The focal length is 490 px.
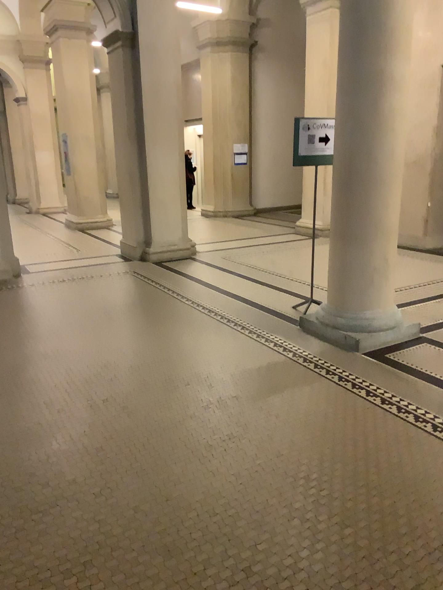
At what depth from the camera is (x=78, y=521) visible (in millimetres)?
2117

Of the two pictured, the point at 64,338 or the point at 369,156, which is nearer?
the point at 369,156

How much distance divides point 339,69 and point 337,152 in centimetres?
60

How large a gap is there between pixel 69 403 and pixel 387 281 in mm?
2595

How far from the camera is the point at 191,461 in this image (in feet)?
8.29

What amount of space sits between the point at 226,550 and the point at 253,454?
2.24ft

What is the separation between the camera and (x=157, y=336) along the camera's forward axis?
13.7 ft

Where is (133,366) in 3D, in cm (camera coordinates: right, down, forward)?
(-65, 58, 365)

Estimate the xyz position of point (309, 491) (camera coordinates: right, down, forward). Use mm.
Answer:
(413, 944, 2283)

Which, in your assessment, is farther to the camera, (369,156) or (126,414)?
(369,156)

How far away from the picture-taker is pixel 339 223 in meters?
4.03

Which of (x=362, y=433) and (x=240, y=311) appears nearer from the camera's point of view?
(x=362, y=433)

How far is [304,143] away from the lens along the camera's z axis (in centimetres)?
431

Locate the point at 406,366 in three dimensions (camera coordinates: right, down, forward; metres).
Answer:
(1.34, 0.56, 3.53)

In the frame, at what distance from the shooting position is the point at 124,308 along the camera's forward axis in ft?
15.9

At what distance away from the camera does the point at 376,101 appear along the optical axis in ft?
11.8

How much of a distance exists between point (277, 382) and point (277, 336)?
822 mm

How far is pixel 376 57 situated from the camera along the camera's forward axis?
11.6 ft

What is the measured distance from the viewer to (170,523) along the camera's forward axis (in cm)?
210

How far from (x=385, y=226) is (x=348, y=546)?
99.5 inches

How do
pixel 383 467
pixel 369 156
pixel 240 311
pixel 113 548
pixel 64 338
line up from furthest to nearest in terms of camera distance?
pixel 240 311 → pixel 64 338 → pixel 369 156 → pixel 383 467 → pixel 113 548

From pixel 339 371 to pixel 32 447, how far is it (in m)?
2.07

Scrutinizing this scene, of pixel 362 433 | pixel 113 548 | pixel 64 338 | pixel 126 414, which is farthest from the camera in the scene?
pixel 64 338
